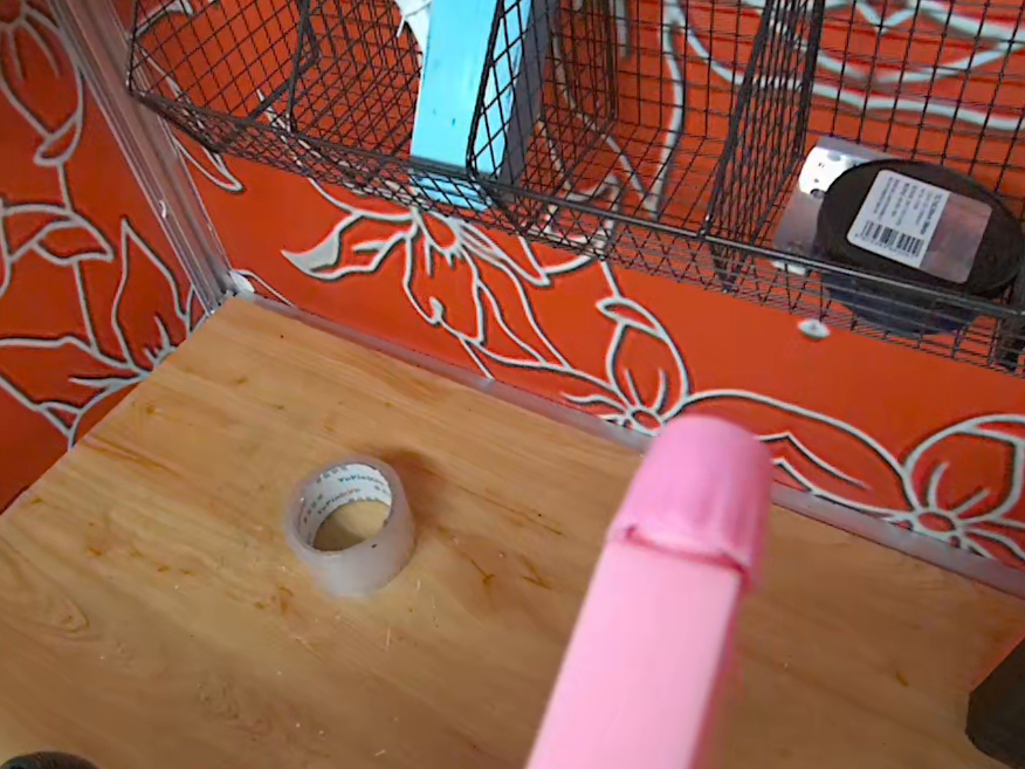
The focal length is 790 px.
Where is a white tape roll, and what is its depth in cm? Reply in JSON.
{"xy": [353, 571], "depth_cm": 58.4}
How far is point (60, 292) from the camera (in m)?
0.738
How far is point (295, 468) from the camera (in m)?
0.685
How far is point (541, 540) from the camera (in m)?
0.614
